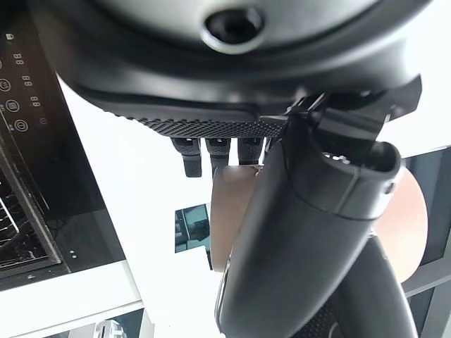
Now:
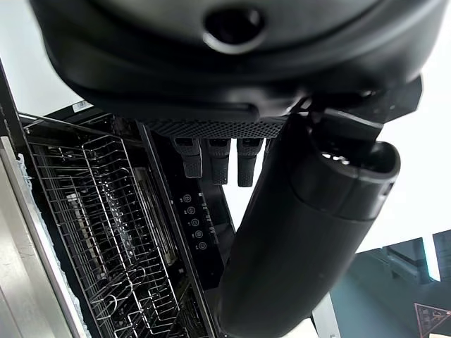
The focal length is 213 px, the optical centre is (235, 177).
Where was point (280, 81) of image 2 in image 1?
on the gripper
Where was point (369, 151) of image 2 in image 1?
on the gripper
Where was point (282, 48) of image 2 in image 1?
on the gripper
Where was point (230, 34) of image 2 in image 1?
on the gripper
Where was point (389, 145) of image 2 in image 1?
on the gripper
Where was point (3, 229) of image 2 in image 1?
out of view
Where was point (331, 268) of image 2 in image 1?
on the gripper
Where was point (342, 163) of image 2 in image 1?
on the gripper
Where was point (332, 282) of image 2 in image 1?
on the gripper
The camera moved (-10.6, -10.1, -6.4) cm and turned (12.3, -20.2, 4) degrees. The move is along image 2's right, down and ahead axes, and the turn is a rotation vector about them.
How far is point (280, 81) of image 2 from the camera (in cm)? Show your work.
Match in image 1: it moves with the camera, so can't triangulate
Depth ≈ 5.1 cm
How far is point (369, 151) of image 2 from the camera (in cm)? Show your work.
Match in image 1: it moves with the camera, so can't triangulate
Depth ≈ 6.5 cm
